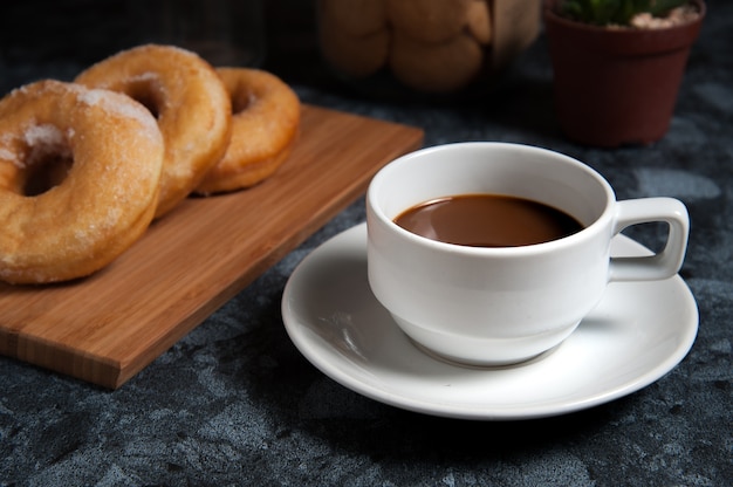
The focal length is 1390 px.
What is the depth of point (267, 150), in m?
0.642
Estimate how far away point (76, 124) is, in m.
0.574
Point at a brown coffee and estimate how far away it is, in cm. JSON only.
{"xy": [488, 220], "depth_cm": 50.6}
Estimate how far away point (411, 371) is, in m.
0.481
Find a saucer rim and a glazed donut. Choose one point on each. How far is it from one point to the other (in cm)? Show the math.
Saucer rim: at (481, 409), depth ≈ 44.9 cm
Glazed donut: at (173, 110), depth ≈ 60.8 cm
Difference in the image plane ≈ 16.5 cm
Depth difference = 60.8 − 44.9 = 15.9 cm
Total distance = √(difference in the image plane² + depth difference²) = √(16.5² + 15.9²) = 22.9 cm
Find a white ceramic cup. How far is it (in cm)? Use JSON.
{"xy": [505, 278], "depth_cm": 45.6}
